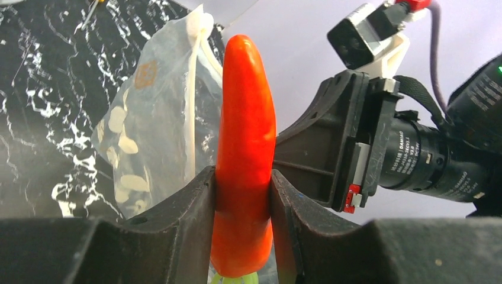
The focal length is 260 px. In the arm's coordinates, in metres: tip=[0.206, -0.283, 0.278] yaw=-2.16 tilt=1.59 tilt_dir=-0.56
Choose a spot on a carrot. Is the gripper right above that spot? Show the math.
Carrot: pixel (241, 247)
Where the gripper would land: (59, 263)
Offset right in the image ≈ 0.005 m
Offset up in the image ≈ -0.040 m, ignoring height (the point only appears above the landing spot because of the viewpoint)
Image right, in the arm's axes = (cos(yaw), sin(yaw)) = (cos(-2.16), sin(-2.16)) = (-0.556, -0.831)
Image up, in the arm's axes = (-sin(yaw), cos(yaw)) = (0.831, -0.556)
Move = offset right × image right + offset up × image up = 0.005 × (-0.556, -0.831) + (-0.040) × (0.831, -0.556) = (-0.036, 0.018) m
Goal = tip + move = (0.206, -0.283) + (-0.036, 0.018) = (0.170, -0.265) m
Distance to move = √((-0.036)² + 0.018²) = 0.040 m
Lined up (within 0.02 m)? 0.040 ≥ 0.02, so no
